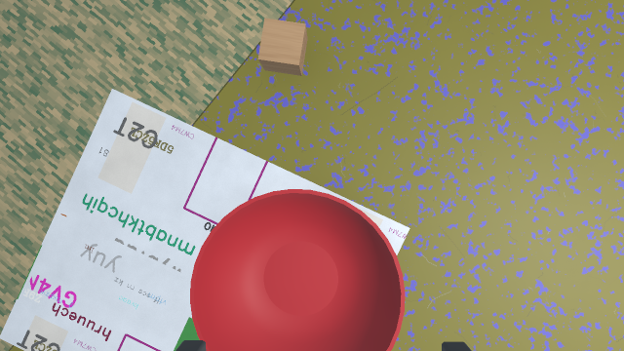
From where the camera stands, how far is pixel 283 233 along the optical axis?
1.094 ft

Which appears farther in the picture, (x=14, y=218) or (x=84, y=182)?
(x=14, y=218)

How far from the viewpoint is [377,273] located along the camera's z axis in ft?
1.016

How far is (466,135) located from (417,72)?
0.069 m

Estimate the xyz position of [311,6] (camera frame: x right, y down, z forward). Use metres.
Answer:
(0.000, -0.148, 0.338)

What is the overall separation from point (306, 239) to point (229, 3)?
3.444 feet

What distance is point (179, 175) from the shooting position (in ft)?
1.124

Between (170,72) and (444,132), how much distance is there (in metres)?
1.048

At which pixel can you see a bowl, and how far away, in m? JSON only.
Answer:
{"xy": [297, 278], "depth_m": 0.335}

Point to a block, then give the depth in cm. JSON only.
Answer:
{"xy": [283, 46], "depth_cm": 30.6}

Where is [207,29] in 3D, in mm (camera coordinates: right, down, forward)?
(-320, -445, 1177)

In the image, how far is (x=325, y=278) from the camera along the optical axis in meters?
0.334

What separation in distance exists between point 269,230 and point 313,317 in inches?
3.34

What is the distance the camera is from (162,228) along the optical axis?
1.126 ft

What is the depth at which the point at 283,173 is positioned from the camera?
0.339 metres

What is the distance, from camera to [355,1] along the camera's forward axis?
336 mm

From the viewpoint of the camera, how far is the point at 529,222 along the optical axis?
0.331 metres

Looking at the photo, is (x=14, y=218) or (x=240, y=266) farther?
(x=14, y=218)
